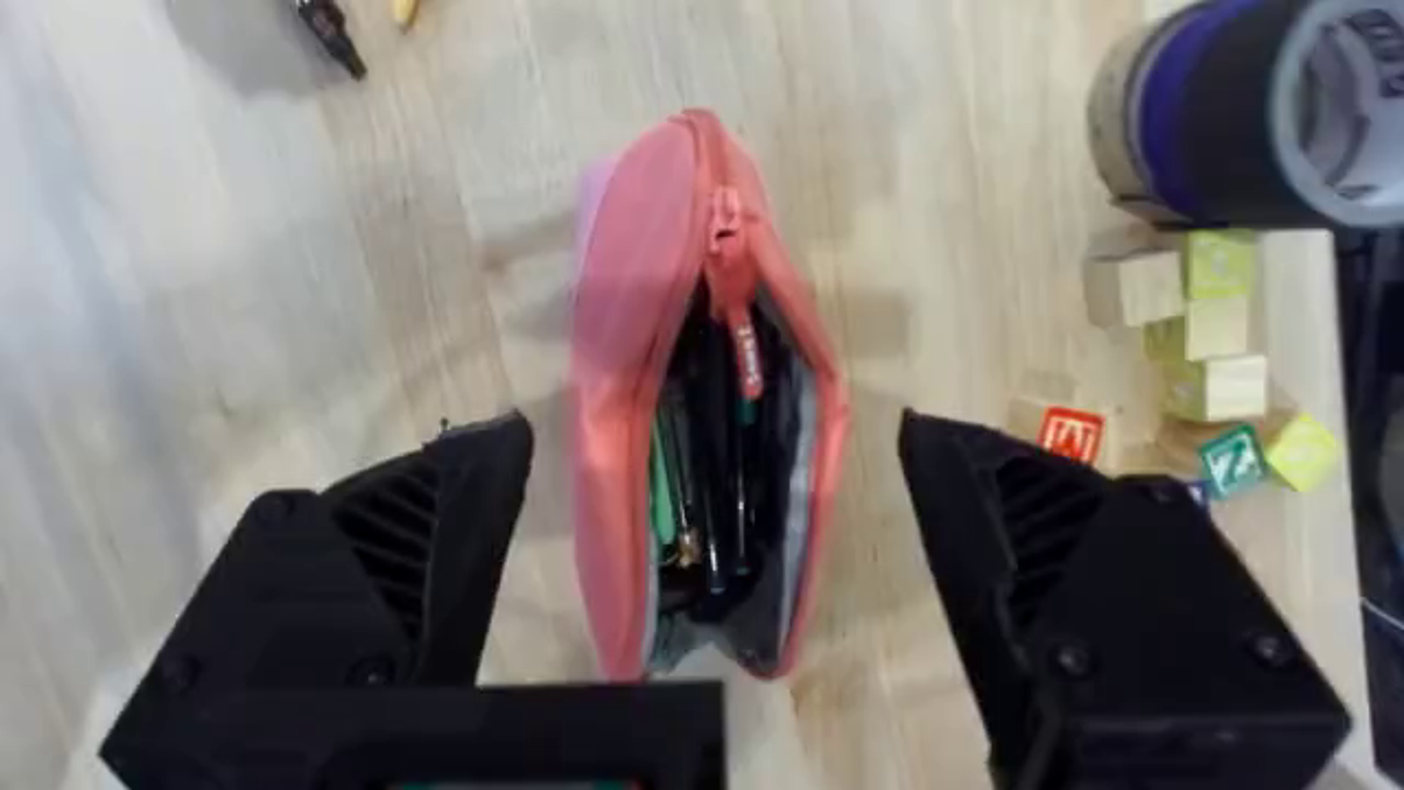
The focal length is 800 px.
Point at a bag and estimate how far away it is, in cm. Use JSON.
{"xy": [709, 398], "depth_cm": 33.2}
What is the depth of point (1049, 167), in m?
0.375
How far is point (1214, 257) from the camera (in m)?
0.361
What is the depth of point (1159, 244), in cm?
37.8
